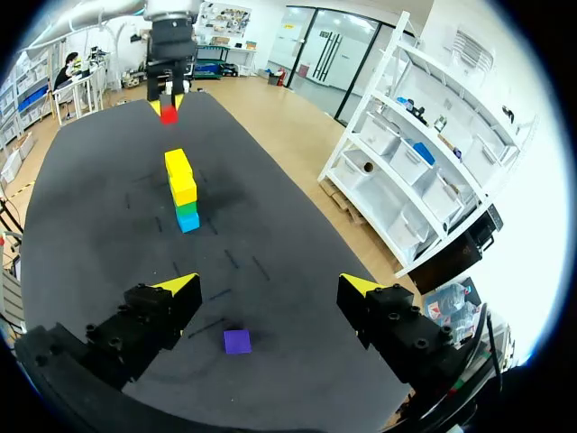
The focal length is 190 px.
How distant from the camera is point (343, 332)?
248 millimetres

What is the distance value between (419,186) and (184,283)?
1544 mm

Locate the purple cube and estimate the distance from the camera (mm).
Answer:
(238,340), 183 mm

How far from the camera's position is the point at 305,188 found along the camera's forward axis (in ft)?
5.231

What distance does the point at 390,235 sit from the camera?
1297 millimetres

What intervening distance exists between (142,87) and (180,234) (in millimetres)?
3639

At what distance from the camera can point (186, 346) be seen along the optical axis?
0.177 meters

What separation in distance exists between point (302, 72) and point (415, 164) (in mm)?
3185

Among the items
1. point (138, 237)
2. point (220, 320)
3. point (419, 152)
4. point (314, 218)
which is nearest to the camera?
point (220, 320)

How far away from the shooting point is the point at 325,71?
267.6 centimetres

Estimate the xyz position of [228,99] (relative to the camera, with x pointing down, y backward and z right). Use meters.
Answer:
(-1.583, -2.338, -0.683)

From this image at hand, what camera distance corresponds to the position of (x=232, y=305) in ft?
0.774

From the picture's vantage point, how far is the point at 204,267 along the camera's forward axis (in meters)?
0.258

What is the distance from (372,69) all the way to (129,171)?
10.650 ft

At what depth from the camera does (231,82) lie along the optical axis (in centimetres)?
288.6

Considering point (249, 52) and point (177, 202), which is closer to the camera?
point (177, 202)

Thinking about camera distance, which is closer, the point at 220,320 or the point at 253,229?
the point at 220,320

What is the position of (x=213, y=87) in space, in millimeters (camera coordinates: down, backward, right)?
(-2036, -2545, -1042)
